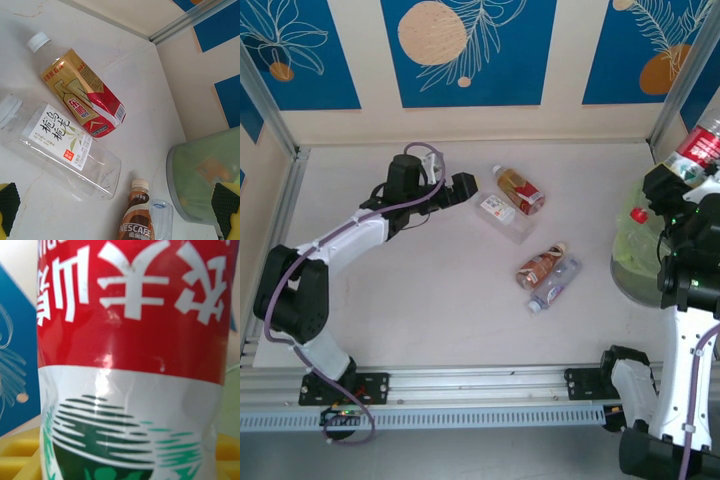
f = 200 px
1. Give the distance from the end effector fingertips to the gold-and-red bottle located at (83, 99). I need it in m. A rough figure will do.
roughly 0.21 m
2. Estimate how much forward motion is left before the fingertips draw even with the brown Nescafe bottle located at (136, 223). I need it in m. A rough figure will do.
roughly 0.14 m
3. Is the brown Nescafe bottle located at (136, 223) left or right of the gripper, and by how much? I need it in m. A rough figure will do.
right by 0.04 m
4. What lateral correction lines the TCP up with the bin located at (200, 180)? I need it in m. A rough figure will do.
right by 0.21 m
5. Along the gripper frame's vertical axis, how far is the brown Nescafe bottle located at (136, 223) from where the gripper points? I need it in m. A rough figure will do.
down by 0.21 m
